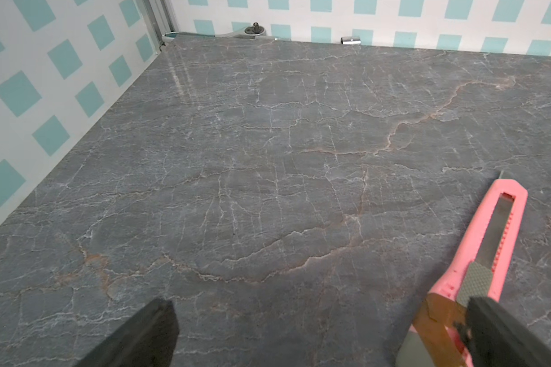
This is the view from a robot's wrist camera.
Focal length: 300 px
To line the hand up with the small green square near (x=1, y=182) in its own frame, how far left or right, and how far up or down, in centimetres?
The in-plane displacement from the gripper axis to the small green square near (x=1, y=182) amounts to 28.0 centimetres to the left and 5.9 centimetres down.
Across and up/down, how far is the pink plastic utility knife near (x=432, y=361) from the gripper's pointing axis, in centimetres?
The in-plane displacement from the gripper axis to the pink plastic utility knife near (x=432, y=361) amounts to 6.0 centimetres to the right and 7.0 centimetres down.
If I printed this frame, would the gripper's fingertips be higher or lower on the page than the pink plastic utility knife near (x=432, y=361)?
In the frame, the gripper's fingertips appear higher than the pink plastic utility knife near (x=432, y=361).
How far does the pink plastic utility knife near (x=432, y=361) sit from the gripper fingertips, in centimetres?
The gap from the gripper tips to the pink plastic utility knife near (x=432, y=361) is around 9.6 centimetres.
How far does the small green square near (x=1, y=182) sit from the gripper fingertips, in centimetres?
The gap from the gripper tips to the small green square near (x=1, y=182) is around 33.1 centimetres.
